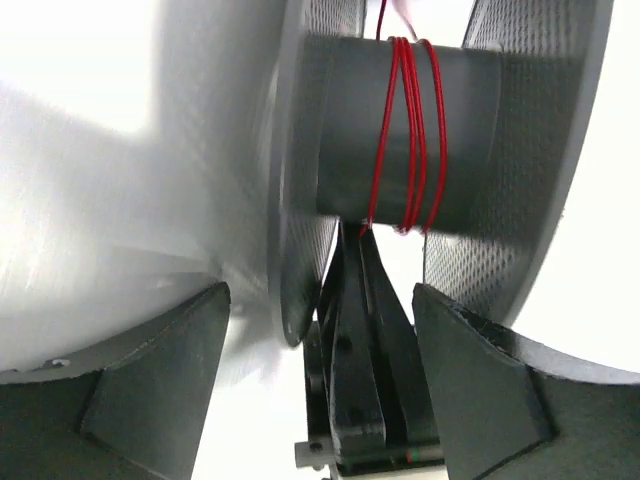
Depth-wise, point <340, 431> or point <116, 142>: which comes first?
Point <116, 142>.

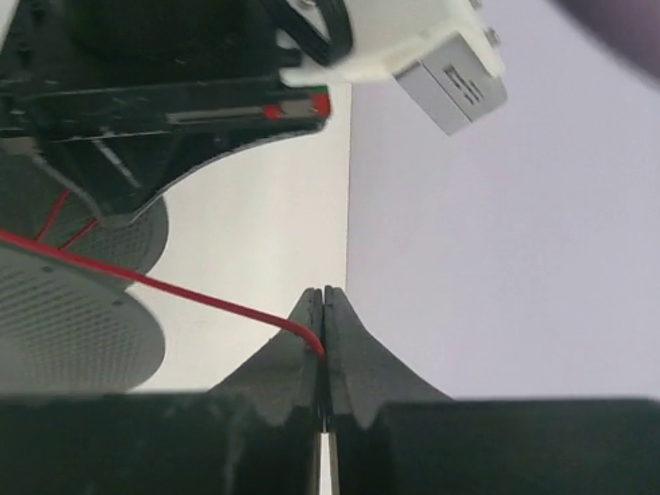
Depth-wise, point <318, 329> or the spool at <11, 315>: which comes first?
Point <318, 329>.

